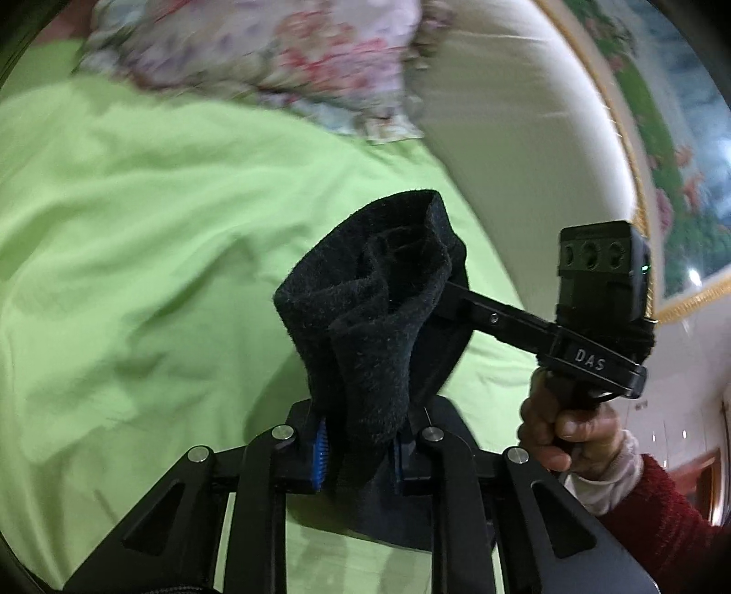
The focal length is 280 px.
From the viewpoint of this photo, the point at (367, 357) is 7cm away.
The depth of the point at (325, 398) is 8cm.
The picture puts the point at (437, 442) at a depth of 7cm.
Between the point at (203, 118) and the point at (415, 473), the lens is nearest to the point at (415, 473).
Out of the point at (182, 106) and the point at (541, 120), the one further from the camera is the point at (541, 120).
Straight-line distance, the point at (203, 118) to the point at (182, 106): 3cm.
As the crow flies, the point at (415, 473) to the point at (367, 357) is 4cm.
